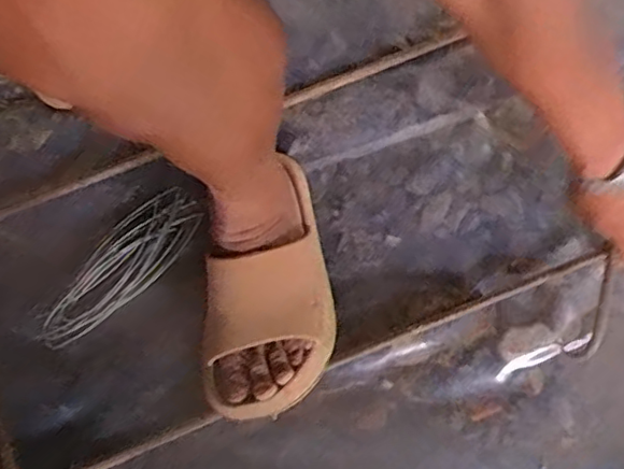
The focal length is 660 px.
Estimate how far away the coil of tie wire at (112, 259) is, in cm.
66.7
